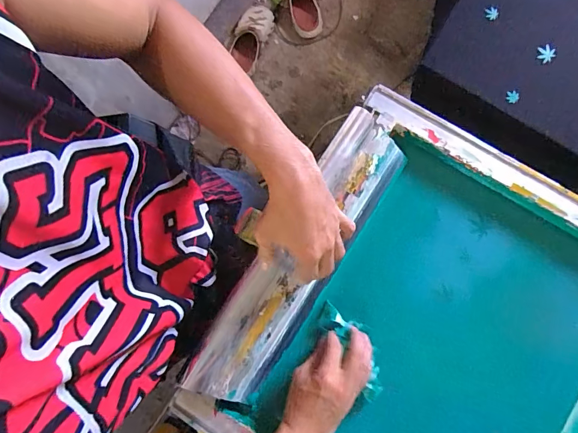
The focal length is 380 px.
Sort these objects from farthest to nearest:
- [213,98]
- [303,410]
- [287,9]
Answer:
[287,9], [303,410], [213,98]

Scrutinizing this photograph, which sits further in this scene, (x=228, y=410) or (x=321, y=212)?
(x=228, y=410)

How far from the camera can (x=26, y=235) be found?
0.248 metres

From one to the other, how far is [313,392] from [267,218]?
22.1cm

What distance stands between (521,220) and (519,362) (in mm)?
195

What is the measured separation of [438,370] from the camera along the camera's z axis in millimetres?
527

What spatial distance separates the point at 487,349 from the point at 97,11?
1.932ft

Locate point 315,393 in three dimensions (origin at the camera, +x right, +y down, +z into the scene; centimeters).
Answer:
(3.3, 21.0, 45.4)

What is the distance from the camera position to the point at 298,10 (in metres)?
1.490

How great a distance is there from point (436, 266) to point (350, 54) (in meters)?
1.233

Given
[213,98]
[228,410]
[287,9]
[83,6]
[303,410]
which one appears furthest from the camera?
[287,9]

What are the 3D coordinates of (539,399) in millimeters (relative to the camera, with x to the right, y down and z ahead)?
(336, 245, 498)

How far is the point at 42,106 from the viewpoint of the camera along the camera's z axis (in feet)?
0.793

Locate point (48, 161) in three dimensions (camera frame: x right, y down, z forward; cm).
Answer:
(-15.5, -3.6, 25.6)

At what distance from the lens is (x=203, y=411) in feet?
1.669

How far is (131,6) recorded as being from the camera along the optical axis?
1.107 feet

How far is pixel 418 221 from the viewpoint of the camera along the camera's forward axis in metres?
0.546

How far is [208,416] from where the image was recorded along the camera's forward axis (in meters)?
0.506

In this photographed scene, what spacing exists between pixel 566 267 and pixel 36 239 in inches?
23.68

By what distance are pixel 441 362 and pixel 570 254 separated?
23.0cm

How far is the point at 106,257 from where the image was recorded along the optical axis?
332 millimetres

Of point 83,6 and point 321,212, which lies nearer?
point 83,6

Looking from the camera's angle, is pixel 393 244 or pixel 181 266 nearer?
pixel 181 266
